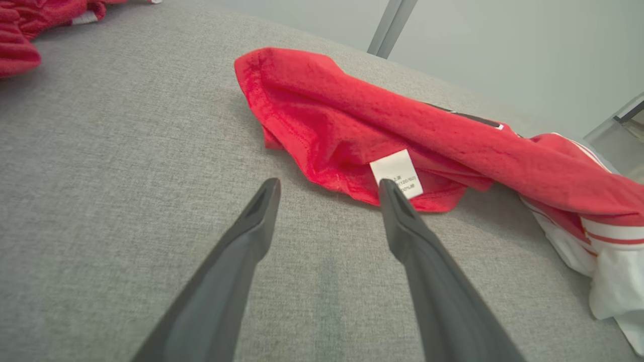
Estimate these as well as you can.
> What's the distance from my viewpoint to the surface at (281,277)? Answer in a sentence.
From the viewpoint of this photo, the surface at (281,277) is 128 mm away.
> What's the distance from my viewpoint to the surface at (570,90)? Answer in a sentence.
From the viewpoint of this photo, the surface at (570,90) is 814 mm away.
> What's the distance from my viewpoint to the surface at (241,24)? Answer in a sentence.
From the viewpoint of this photo, the surface at (241,24) is 292 mm away.
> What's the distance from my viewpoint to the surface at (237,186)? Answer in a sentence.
From the viewpoint of this photo, the surface at (237,186) is 148 mm away.
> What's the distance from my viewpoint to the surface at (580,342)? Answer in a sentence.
From the viewpoint of this photo, the surface at (580,342) is 165 mm away.
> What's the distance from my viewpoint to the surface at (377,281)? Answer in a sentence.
From the viewpoint of this photo, the surface at (377,281) is 143 mm away.
